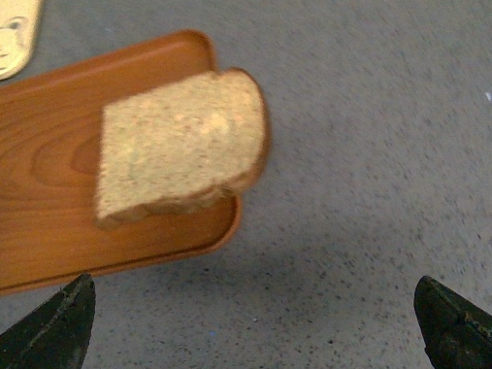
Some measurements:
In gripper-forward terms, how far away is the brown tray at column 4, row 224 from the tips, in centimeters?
Something like 20.6 centimeters.
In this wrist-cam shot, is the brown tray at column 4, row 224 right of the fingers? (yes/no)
no
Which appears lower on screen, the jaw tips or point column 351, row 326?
Point column 351, row 326 is lower in the image.
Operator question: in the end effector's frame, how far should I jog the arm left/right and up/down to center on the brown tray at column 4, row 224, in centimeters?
You'd move 20.3 centimeters left and 11.9 centimeters down.
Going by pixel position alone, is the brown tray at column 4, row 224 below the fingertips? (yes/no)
No.
